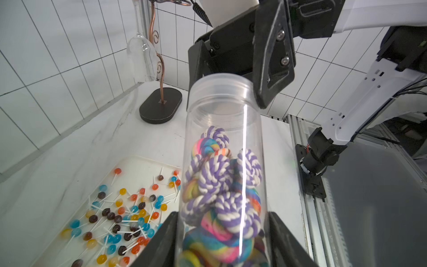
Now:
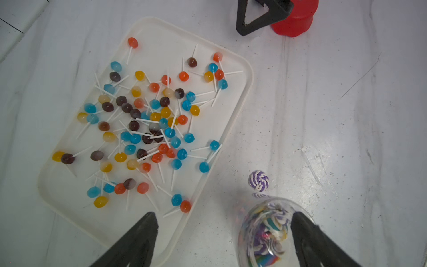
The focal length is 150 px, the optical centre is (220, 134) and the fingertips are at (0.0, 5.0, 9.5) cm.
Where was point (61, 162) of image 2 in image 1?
out of view
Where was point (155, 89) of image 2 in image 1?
[134, 198]
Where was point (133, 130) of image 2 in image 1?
[116, 232]
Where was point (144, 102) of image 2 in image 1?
[125, 209]
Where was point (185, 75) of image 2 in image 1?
[156, 186]
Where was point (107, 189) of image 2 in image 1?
out of view
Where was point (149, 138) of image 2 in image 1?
[129, 235]
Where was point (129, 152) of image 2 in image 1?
[111, 252]
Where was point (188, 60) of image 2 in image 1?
[157, 177]
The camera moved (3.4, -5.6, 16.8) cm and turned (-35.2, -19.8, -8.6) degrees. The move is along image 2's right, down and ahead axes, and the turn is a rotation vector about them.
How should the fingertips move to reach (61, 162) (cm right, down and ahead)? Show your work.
In image 1: out of view, so can't triangulate
Depth by eye ≈ 21.9 cm
Right of the camera ≈ -23.4 cm
Down from the camera ≈ 3.9 cm
Offset = (right, down, depth) - fingertips = (-23.4, 3.9, 21.9) - (0.0, 5.0, 9.5) = (-23.4, -1.1, 12.4) cm
Would closing now pinch that exact spot? no
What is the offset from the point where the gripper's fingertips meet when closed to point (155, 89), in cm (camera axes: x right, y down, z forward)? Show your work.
In image 1: (134, 198)
Lens distortion: small
With the camera's turn undone = (134, 198) rotated by (35.2, 19.8, 8.6) degrees = (196, 92)
Shift in x = 196 - 155 = 41 px
Pixels from centre = 196 - 220 = -24 px
Depth = (focal length · move right - pixels from centre · move ahead) / shift = (150 · 3.4 - (-24) · 16.8) / 41 = (510 - (-403.2)) / 41 = 913.2 / 41 = 22.3 cm
Right of the camera ≈ -9.8 cm
Down from the camera ≈ -6.3 cm
Offset = (right, down, depth) - fingertips = (-9.8, -6.3, 22.3) - (0.0, 5.0, 9.5) = (-9.8, -11.3, 12.8) cm
Would closing now pinch that exact spot? no
